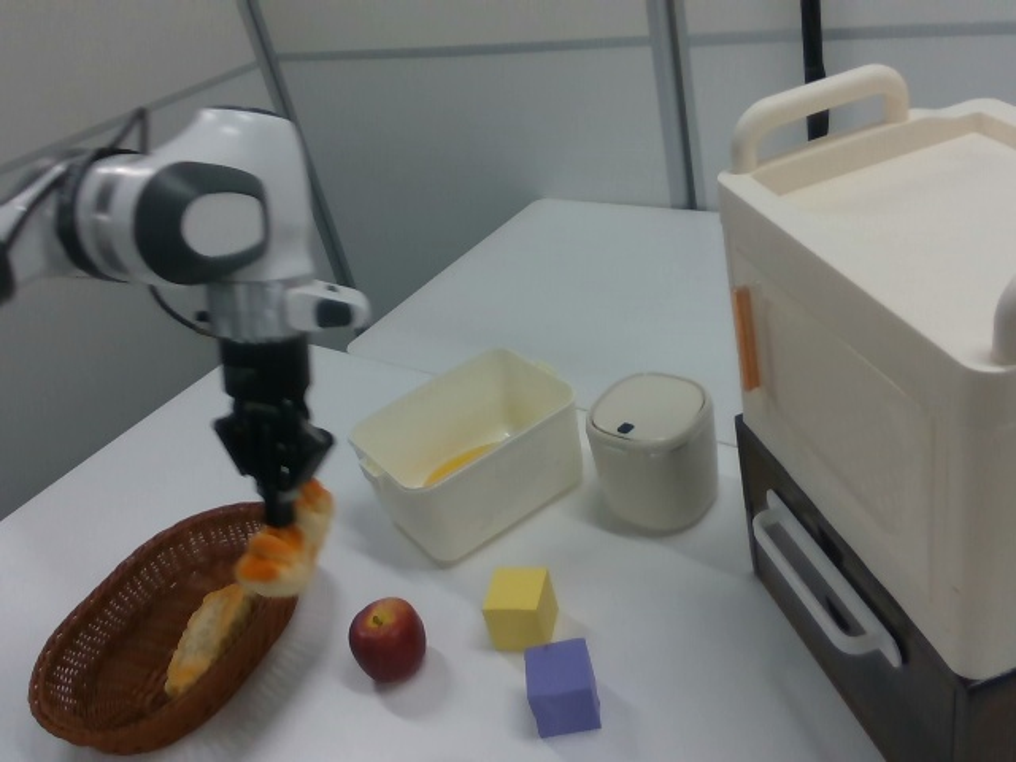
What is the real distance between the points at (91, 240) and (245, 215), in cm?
11.0
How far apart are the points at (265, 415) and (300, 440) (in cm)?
3.7
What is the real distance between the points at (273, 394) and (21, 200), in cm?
23.6
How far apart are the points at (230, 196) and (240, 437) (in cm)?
25.5
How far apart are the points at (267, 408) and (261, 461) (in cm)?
5.2
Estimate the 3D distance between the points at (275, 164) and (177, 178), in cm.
9.4
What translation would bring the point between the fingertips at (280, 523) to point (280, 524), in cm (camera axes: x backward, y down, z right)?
1.2, 0.0, 0.3
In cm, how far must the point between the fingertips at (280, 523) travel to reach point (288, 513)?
2.2
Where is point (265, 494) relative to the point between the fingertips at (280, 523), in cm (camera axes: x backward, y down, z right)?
1.6, -2.8, -0.9
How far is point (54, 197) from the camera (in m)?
0.710
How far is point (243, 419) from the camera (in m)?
0.834
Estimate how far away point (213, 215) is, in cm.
69.0
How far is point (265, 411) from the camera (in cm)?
82.8
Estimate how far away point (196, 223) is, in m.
0.680
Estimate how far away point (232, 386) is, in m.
0.803
